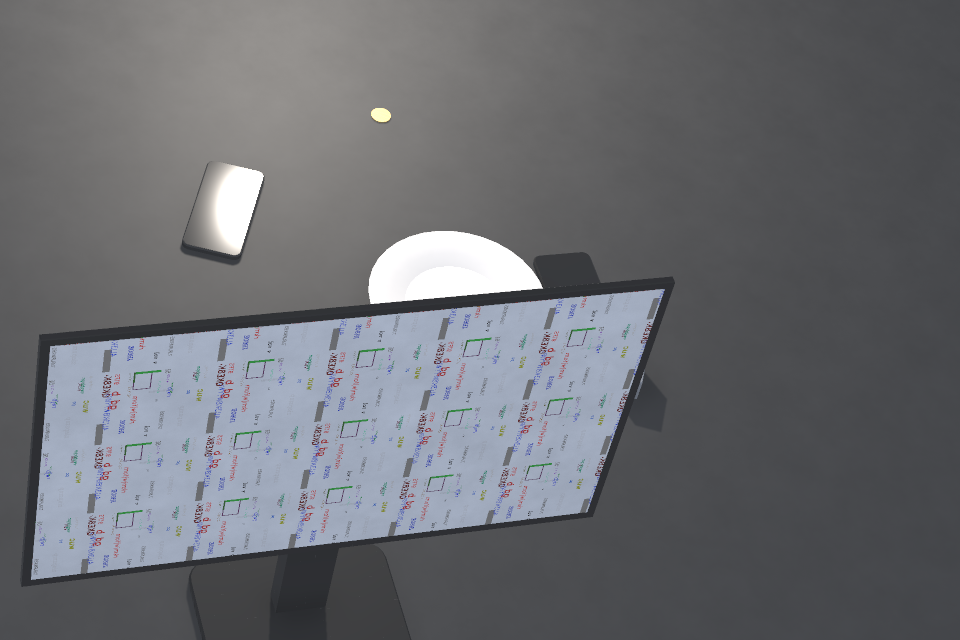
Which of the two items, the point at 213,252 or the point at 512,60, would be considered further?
the point at 512,60

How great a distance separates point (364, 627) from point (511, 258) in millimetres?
586

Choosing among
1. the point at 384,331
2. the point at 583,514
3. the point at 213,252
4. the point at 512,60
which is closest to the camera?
the point at 384,331

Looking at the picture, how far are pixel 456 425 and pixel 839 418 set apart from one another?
0.701 meters

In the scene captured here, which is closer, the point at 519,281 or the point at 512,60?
the point at 519,281

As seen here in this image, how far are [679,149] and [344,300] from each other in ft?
1.790

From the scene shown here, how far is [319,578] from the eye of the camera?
2.673 meters

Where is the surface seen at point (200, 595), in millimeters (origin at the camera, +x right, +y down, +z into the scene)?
(-298, 293, 2698)

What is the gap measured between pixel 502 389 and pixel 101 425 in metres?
0.398

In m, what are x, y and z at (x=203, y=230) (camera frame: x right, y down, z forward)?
(-0.333, -0.108, 3.051)

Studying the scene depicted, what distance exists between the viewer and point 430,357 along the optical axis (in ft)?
7.932

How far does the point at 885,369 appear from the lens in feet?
10.215

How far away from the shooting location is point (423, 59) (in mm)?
3336

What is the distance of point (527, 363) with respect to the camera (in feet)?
8.095

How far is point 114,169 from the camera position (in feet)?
10.181

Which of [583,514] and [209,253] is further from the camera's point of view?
[209,253]

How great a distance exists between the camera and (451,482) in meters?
2.587

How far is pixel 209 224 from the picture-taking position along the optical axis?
3.059 meters

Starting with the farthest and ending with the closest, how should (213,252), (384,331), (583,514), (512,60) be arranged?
1. (512,60)
2. (213,252)
3. (583,514)
4. (384,331)

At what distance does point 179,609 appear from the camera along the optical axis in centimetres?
269.4

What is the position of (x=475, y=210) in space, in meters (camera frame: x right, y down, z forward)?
(-0.006, -0.137, 3.168)

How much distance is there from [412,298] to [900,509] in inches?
24.80

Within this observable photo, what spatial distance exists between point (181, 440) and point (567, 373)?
386 mm
